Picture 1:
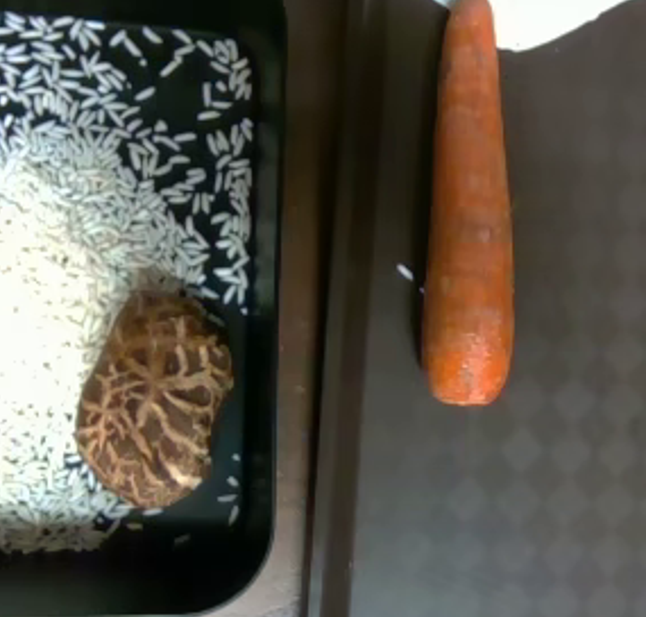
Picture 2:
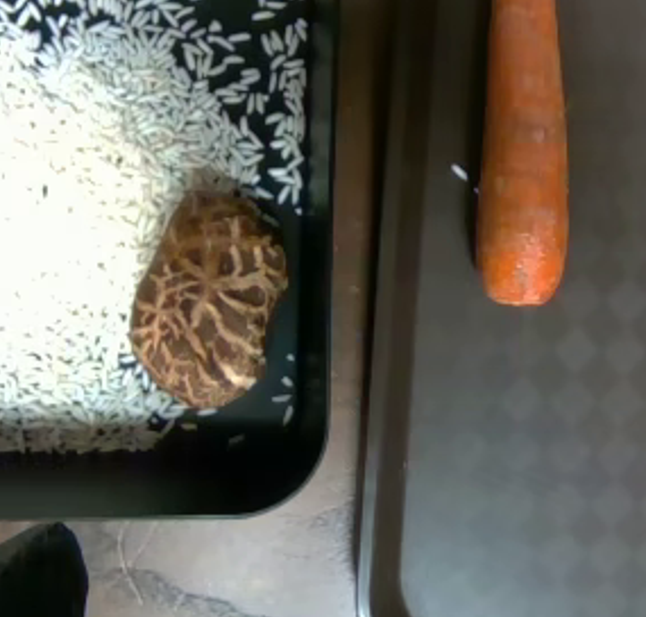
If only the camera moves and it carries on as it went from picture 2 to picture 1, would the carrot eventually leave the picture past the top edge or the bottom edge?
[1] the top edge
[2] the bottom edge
[2] the bottom edge
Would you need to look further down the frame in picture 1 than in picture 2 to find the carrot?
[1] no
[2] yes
[2] yes
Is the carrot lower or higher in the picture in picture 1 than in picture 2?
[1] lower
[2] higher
[1] lower
